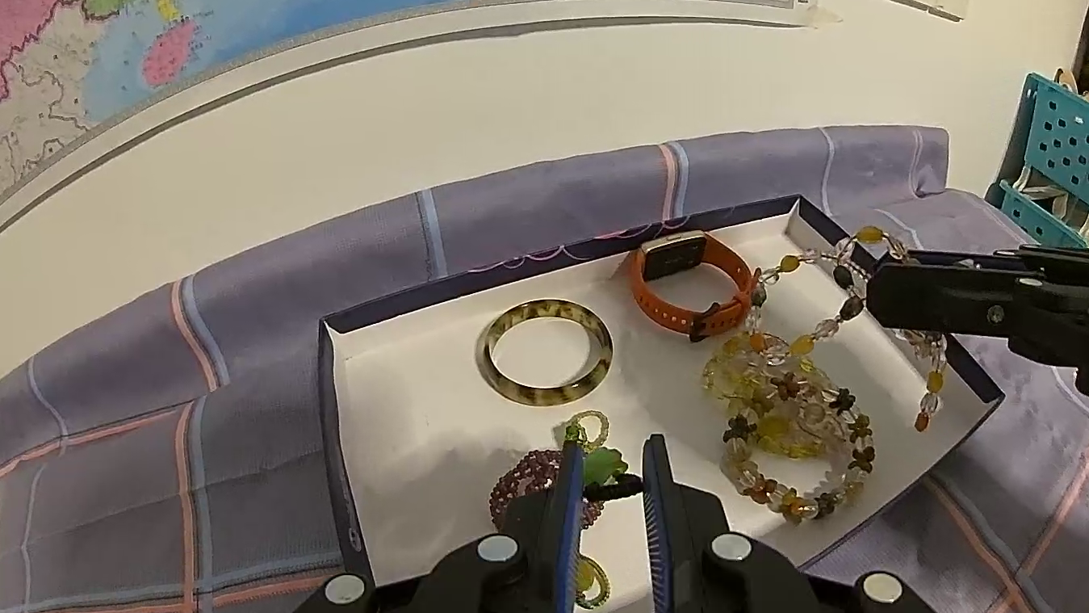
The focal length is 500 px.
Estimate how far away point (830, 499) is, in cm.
18.7
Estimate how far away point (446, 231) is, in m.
0.28
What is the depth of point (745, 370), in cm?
23.1
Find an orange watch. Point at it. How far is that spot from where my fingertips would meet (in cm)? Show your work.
Where the fingertips would meet: pixel (607, 460), depth ≈ 13.1 cm
Orange watch: pixel (676, 253), depth ≈ 27.7 cm
Forward = object depth - fingertip depth = 27.7 - 13.1 = 14.6 cm
Right of the fingertips ≈ 3.9 cm
Down from the fingertips ≈ -7.9 cm
Straight-line distance = √(forward² + right² + down²) = √(14.6² + 3.9² + (-7.9)²) = 17.1 cm
